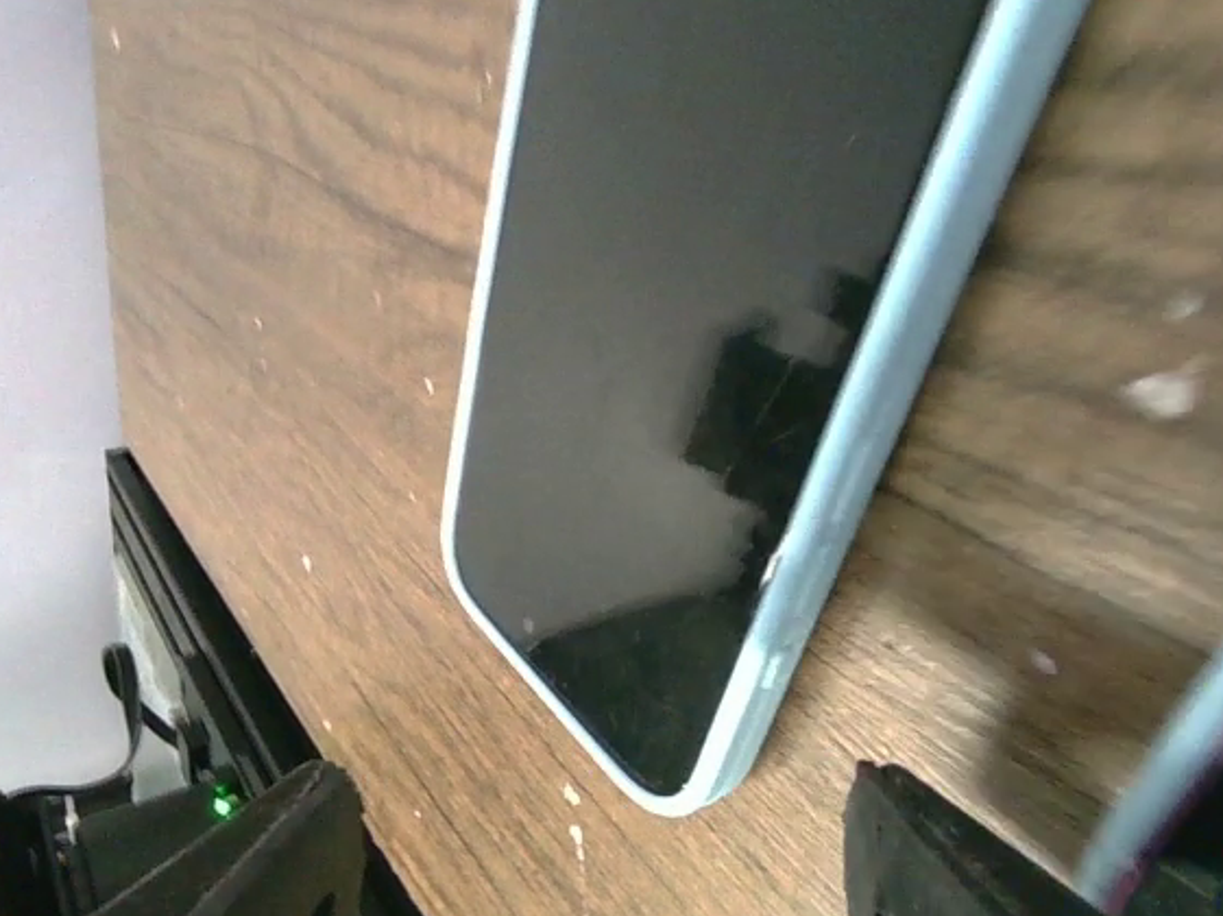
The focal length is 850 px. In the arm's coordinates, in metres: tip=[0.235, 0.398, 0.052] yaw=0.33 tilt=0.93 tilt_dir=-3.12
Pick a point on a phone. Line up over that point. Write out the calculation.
Phone: at (751, 182)
Where the gripper would land: (777, 741)
Error right in the picture: about -0.002 m
Error up in the picture: about 0.069 m
Picture right, in the arm's axes = (cos(yaw), sin(yaw)) = (cos(0.33), sin(0.33)) = (0.946, 0.324)
Picture up, in the arm's axes = (-sin(yaw), cos(yaw)) = (-0.324, 0.946)
Move = error right * picture right + error up * picture up = -0.002 * (0.946, 0.324) + 0.069 * (-0.324, 0.946) = (-0.024, 0.065) m
New position = tip + move = (0.235, 0.398) + (-0.024, 0.065) = (0.211, 0.463) m
Length of the move = sqrt((-0.024)^2 + 0.065^2) = 0.069 m
Already lined up (within 0.02 m)? 0.069 >= 0.02, so no
